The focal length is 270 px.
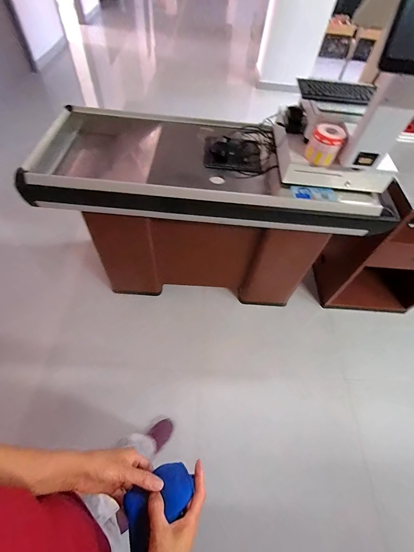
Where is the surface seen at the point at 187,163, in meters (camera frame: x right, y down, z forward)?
(-0.095, -0.556, 1.323)

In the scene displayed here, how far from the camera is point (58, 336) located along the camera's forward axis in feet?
5.53

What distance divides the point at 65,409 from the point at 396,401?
7.341 ft

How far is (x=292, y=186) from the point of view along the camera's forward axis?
1039mm

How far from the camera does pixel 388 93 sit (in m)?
0.73

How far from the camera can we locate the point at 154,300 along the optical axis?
1.65 m

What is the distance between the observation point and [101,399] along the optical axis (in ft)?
5.03

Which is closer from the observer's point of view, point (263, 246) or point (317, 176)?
point (317, 176)

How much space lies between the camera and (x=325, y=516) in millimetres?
1366

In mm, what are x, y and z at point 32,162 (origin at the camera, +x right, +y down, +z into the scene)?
(-726, -474, 1113)

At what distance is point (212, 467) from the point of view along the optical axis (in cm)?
134.2

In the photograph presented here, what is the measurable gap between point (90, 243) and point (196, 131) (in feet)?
3.58

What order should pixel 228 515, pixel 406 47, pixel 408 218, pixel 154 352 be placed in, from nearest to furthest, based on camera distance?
1. pixel 406 47
2. pixel 408 218
3. pixel 228 515
4. pixel 154 352

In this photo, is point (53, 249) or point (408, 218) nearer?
point (408, 218)

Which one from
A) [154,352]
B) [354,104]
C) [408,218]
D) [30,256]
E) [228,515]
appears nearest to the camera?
[354,104]

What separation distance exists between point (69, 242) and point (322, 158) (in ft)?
5.57

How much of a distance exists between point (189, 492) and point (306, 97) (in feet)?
3.87

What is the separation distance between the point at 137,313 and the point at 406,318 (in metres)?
2.02

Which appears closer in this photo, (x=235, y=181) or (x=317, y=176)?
(x=317, y=176)

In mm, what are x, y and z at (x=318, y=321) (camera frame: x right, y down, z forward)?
(684, 277, 1643)

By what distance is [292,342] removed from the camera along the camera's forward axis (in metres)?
1.67

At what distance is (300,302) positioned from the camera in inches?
64.70

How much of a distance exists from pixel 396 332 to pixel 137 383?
6.523 ft
